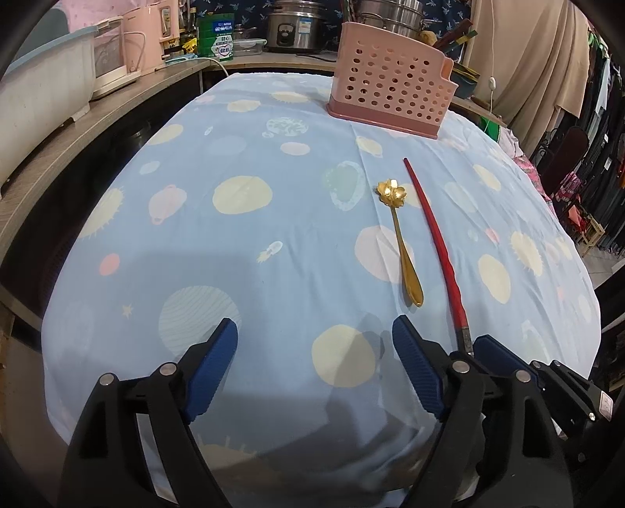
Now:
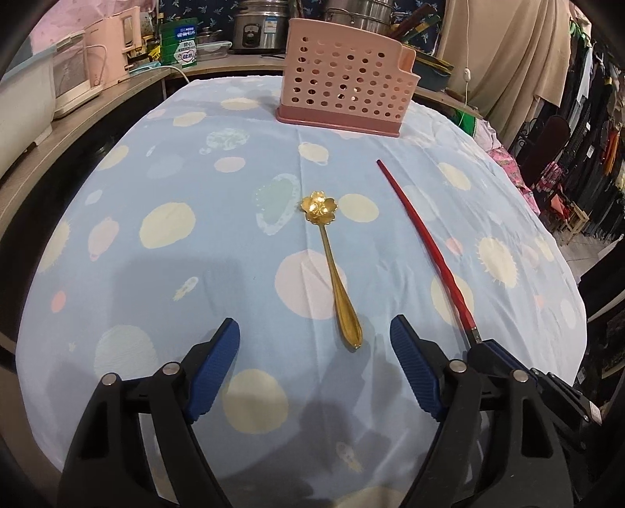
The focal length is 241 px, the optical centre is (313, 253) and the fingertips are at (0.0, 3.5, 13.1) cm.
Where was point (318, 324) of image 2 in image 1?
[396, 288]
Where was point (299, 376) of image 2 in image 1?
[383, 332]
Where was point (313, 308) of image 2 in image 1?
[390, 274]
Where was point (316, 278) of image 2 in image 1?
[390, 249]
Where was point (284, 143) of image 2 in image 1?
[341, 135]
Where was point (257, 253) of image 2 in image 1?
[336, 225]
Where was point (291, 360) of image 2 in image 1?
[377, 317]
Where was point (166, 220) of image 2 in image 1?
[240, 190]
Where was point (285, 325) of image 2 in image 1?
[368, 287]
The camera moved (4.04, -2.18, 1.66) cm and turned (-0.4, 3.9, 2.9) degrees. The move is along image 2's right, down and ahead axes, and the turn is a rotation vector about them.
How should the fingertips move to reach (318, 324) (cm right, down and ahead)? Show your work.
In image 1: (396, 288)
Lens distortion: small
Corrected for the turn = (396, 288) rotated by (0.4, -3.9, -2.9) degrees = (380, 282)
Disparity in x = 380 - 318 = 62 px
Pixels from centre = 380 - 313 = 67 px
Depth = (focal length * move right - pixels from centre * move ahead) / disparity = (241 * 4.04 - 67 * 1.66) / 62 = (973.64 - 111.22) / 62 = 862.42 / 62 = 13.9 cm
Right of the camera ~ 0.3 cm
Down from the camera ~ 4.3 cm
Offset = (right, down, depth) - fingertips = (0.3, 4.3, 13.9) - (0.0, 3.5, 13.1) = (0.3, 0.8, 0.8) cm
Would the fingertips close on that exact spot? maybe
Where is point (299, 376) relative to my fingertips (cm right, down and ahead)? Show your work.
In image 1: (383, 332)
Lens distortion: too large to triangulate
Estimated depth ~ 11.3 cm
Right of the camera ~ -0.7 cm
Down from the camera ~ 6.4 cm
Offset = (right, down, depth) - fingertips = (-0.7, 6.4, 11.3) - (0.0, 3.5, 13.1) = (-0.7, 2.9, -1.8) cm
Would the fingertips close on that exact spot? no
